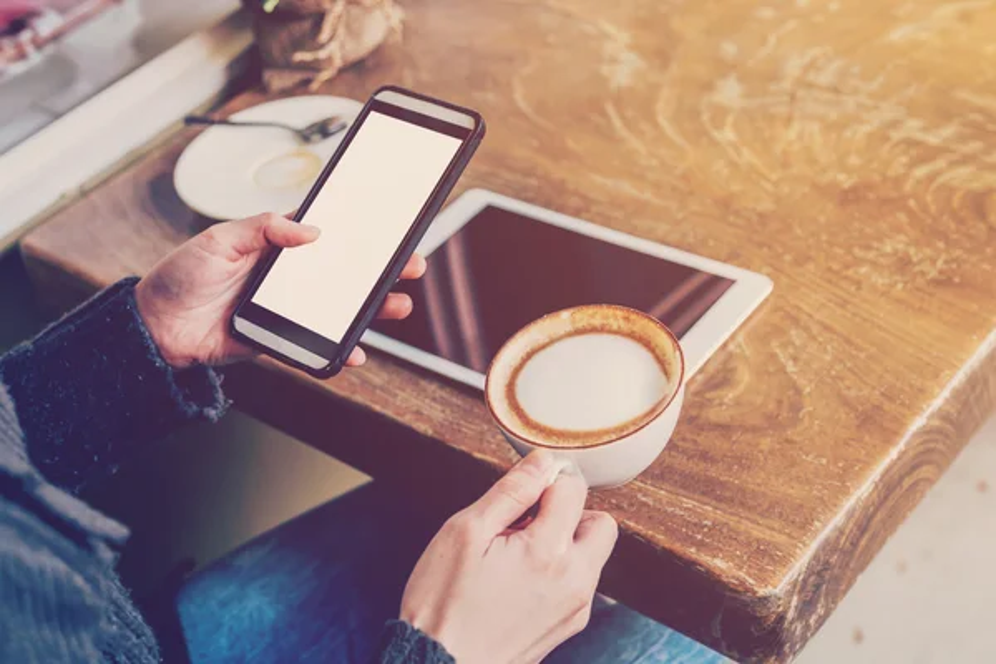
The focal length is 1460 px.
1. Can you tell how far the smartphone is from the camera (cm)?
69.4
2. how big is the black phone case lengthwise
Give it in cm.
14.1
3. Which lies at the greater depth: the tablet or the white ceramic coffee cup at (601, 444)?
tablet
4. Determine whether the white ceramic coffee cup at (601, 444) is wider than 19 centimeters. True or false?
false
5. Checking: how far is the black phone case from my camera right now (cm)?
67.5
6. Longest visible extent of the smartphone (cm)?
14.4
